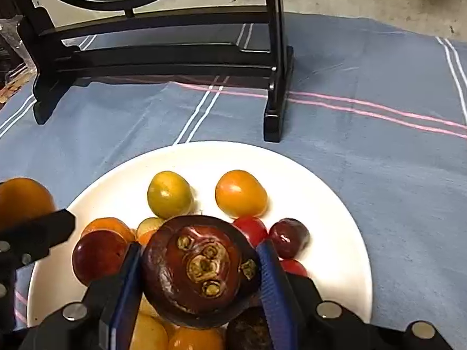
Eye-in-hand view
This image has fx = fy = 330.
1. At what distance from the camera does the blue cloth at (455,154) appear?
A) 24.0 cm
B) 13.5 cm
A
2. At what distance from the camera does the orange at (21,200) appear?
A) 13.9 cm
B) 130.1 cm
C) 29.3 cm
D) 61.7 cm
A
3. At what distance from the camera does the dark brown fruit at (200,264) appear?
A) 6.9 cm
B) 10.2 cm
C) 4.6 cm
B
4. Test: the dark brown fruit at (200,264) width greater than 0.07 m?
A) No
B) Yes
A
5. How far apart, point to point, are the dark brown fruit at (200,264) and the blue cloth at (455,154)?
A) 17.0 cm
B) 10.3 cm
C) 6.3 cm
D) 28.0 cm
D
